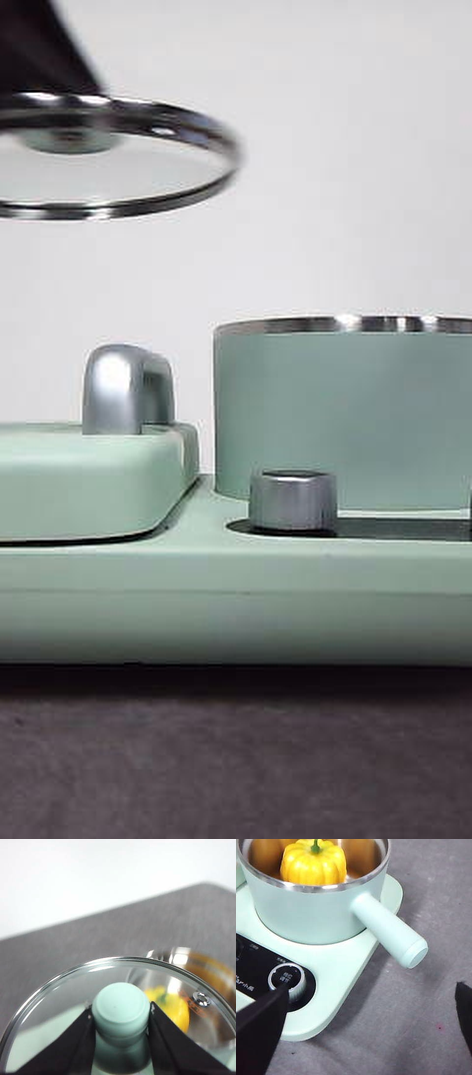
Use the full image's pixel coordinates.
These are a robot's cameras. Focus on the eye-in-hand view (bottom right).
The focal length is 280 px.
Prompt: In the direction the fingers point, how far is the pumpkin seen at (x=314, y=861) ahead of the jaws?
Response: I'd say 22.3 centimetres.

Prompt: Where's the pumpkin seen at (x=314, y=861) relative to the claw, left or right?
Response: Hmm, left.

